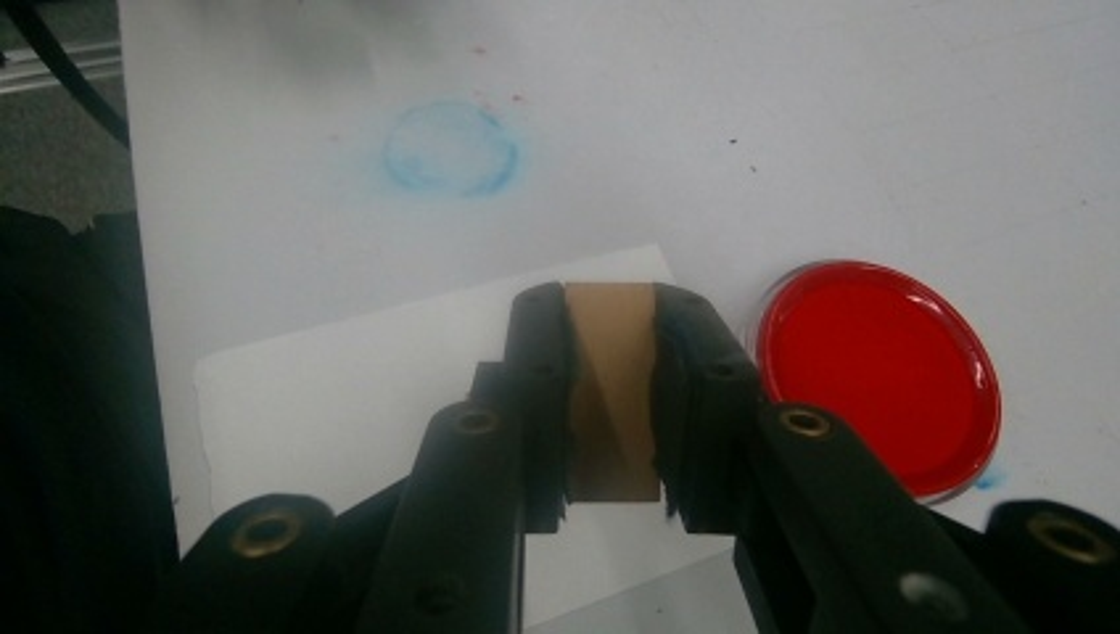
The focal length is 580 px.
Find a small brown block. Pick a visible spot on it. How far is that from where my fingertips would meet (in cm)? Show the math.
Where the fingertips would meet: at (604, 350), depth ≈ 11.2 cm
Small brown block: at (611, 408), depth ≈ 9.7 cm
Forward = object depth - fingertip depth = 9.7 - 11.2 = -1.5 cm
Right of the fingertips ≈ 0.0 cm
Down from the fingertips ≈ 0.9 cm
Distance = √(forward² + right² + down²) = √((-1.5)² + 0.0² + 0.9²) = 1.7 cm
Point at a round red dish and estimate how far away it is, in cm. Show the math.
Pixel: (878, 379)
Opposite edges: (777, 291), (994, 442)
Apparent span = √((994 - 777)² + (442 - 291)²) = 264 px
True span ≈ 7.6 cm
Depth = focal length × true span / apparent span = 580 × 7.6 / 264 = 16.7 cm
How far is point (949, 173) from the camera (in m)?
0.234
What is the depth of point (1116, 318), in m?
0.212
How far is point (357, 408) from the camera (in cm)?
16.9
